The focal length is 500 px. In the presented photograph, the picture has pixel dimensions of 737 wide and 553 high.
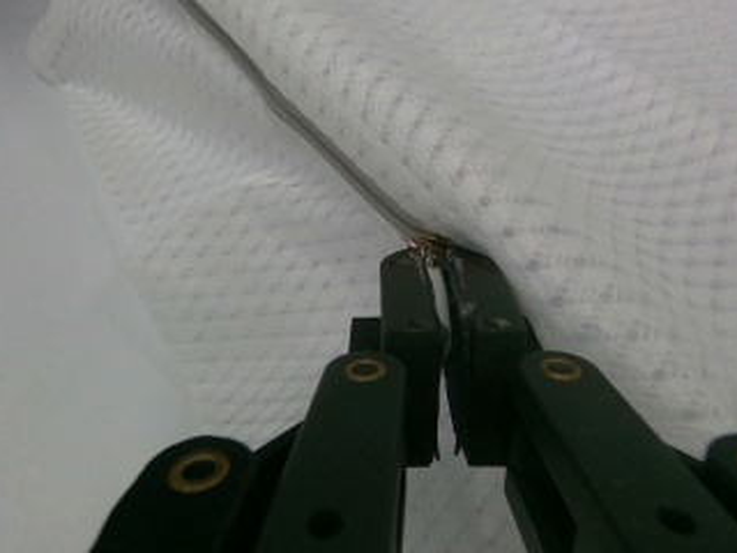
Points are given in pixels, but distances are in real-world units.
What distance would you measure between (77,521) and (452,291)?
0.119 m

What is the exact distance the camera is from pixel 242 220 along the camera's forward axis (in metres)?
0.145

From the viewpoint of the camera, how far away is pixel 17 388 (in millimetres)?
159

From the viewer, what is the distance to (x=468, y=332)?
0.077 meters

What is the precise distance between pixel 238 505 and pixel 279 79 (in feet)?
0.344

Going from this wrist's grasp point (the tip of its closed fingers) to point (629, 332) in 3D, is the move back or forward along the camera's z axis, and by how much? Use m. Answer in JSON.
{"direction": "back", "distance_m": 0.023}

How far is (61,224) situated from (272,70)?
0.104 meters

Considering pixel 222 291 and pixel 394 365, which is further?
pixel 222 291

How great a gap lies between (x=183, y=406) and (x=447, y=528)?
0.262ft

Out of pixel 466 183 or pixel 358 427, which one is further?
pixel 466 183

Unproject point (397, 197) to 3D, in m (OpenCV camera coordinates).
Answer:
(0.007, -0.018, 0.111)

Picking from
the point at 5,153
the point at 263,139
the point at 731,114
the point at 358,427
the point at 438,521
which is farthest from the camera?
the point at 5,153

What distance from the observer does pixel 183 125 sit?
6.96 inches

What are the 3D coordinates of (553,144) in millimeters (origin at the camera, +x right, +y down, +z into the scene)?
(51, -36, 134)

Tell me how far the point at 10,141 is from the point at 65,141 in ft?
0.095

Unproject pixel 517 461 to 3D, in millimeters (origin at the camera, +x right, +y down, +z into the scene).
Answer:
(23, 28, 74)

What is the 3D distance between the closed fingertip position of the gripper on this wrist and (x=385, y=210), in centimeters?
2.7

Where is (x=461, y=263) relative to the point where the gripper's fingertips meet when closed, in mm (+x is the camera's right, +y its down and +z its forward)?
(1, -11, -17)

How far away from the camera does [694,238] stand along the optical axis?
0.114 metres

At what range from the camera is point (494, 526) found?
9.2 centimetres

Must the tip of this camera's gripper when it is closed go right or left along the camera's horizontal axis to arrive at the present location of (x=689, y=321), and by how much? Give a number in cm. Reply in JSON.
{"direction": "right", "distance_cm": 5.5}

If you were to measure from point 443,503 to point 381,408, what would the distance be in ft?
0.135

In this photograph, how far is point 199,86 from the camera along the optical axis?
17.0 cm

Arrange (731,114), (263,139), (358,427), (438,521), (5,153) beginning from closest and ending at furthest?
1. (358,427)
2. (438,521)
3. (731,114)
4. (263,139)
5. (5,153)

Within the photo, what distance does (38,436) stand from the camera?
0.491 feet

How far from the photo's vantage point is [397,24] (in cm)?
16.8

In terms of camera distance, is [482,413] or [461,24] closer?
[482,413]
